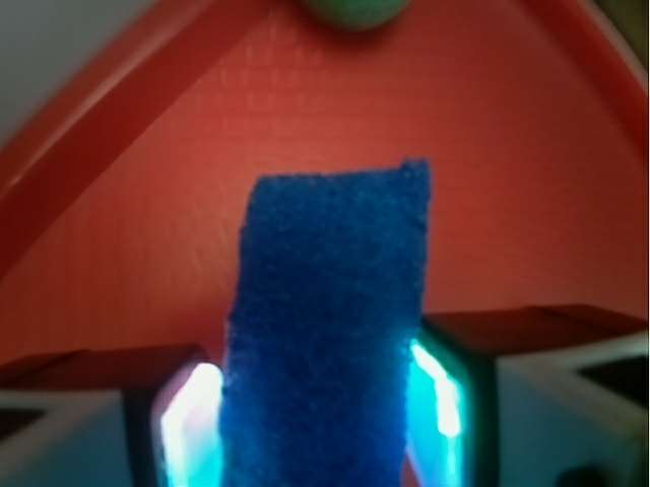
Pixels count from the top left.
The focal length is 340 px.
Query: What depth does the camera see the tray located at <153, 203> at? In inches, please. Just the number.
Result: 4.1
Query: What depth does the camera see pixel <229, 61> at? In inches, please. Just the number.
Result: 4.2
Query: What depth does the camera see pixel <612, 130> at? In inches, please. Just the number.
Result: 5.2
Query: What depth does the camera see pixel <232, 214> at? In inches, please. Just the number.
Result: 4.3
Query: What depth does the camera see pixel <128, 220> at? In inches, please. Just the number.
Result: 4.1
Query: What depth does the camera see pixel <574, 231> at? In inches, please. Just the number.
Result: 5.0
